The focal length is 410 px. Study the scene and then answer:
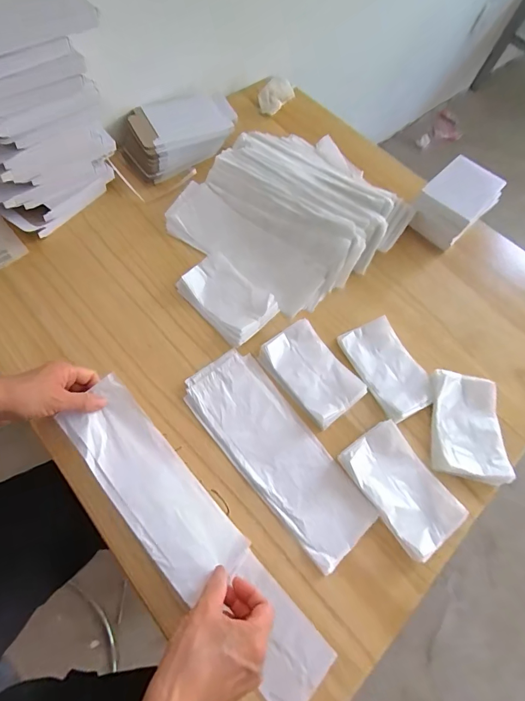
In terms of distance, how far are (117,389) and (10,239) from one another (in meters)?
0.309

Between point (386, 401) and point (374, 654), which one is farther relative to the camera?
point (386, 401)

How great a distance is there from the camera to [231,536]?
1.512ft

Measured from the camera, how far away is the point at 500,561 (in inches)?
38.80

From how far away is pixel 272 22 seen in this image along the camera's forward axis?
676 millimetres

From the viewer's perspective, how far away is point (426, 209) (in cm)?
61.9

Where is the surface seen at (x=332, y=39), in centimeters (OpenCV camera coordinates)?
(14.7, -66.6, 80.7)

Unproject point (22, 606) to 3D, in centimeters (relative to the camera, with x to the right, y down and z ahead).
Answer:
(-26.4, 27.3, 45.8)

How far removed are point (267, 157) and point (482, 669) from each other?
1022mm

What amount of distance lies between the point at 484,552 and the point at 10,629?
36.44 inches

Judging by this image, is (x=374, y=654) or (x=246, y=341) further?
(x=246, y=341)

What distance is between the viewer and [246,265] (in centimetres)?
60.5

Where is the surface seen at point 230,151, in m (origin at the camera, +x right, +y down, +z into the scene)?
(-0.053, -0.324, 0.622)

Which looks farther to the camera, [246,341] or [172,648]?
[246,341]

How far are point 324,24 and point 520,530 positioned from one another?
116.4 centimetres

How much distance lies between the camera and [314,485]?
0.503 meters

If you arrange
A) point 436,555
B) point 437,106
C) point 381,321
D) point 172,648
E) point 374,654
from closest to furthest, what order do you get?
point 172,648 < point 374,654 < point 436,555 < point 381,321 < point 437,106

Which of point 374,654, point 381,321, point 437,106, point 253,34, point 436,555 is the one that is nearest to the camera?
point 374,654

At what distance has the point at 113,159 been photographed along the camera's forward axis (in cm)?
64.0

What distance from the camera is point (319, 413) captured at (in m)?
0.527

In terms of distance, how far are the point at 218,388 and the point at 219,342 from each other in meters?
0.067

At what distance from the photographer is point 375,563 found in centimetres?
48.8

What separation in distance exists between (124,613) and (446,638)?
63.1 centimetres
